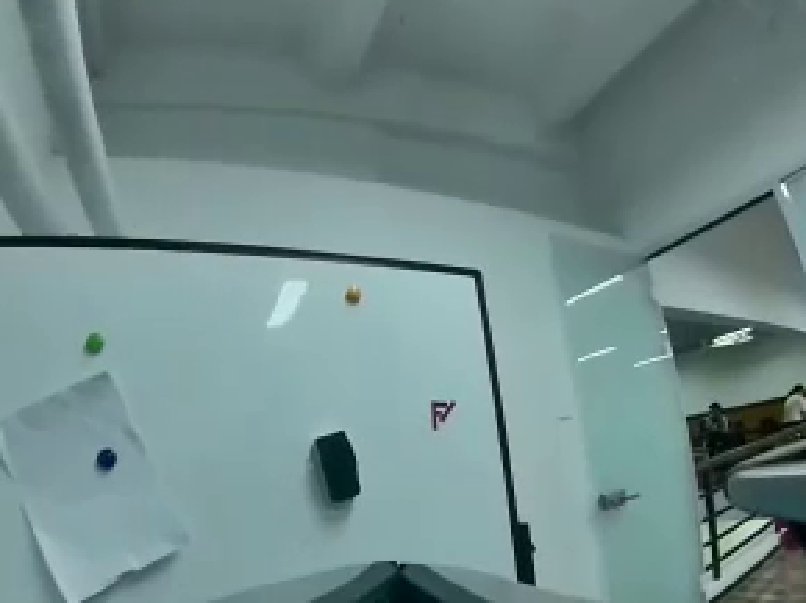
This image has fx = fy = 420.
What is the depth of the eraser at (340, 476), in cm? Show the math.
Actual span ~ 11.7 cm
Edge pixels: (326, 434), (348, 500)
Span in pixels = sqrt((348 - 326)**2 + (500 - 434)**2) = 70 px
Distance = focal length * actual span / span in pixels = 420 * 11.7 / 70 = 70.2 cm
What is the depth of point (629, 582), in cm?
180.0
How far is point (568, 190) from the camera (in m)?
2.625
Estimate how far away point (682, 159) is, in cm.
213.2
